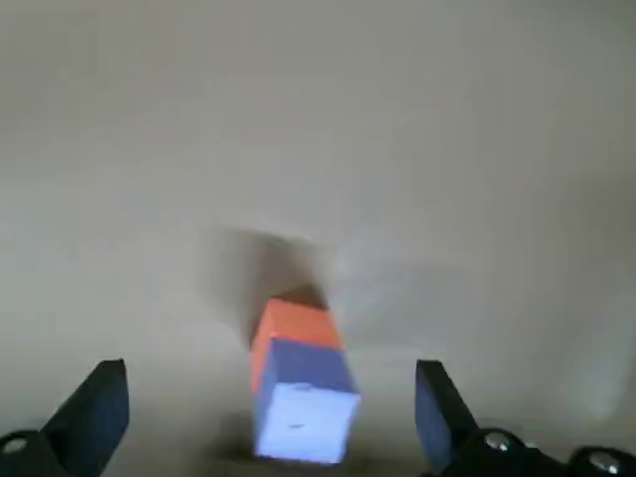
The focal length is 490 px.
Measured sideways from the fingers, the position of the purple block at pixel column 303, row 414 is 9 millimetres right.
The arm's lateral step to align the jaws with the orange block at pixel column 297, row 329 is 4 millimetres right.
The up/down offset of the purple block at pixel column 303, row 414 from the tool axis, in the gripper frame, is 120 millimetres down.
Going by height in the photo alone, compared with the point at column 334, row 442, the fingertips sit higher.
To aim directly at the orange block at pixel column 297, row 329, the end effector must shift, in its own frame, down.
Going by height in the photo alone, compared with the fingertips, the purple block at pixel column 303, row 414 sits lower.
